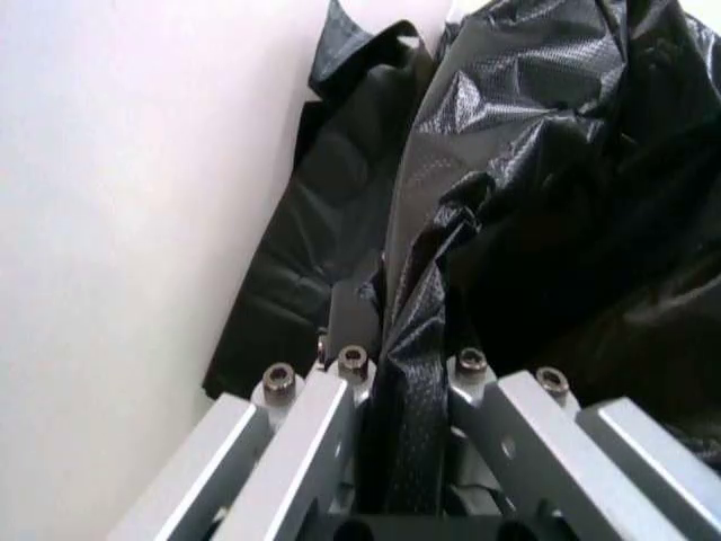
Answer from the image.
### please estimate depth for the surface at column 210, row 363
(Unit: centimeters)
Approx. 36.4cm.

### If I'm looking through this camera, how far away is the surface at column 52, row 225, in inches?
Approx. 11.3in.

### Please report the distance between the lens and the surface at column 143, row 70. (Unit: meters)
Approx. 0.293m.

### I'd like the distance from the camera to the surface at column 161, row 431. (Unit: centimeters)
Approx. 37.8cm.

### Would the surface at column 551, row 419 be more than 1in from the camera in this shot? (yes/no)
Yes.

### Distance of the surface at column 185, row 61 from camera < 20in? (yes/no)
Yes.

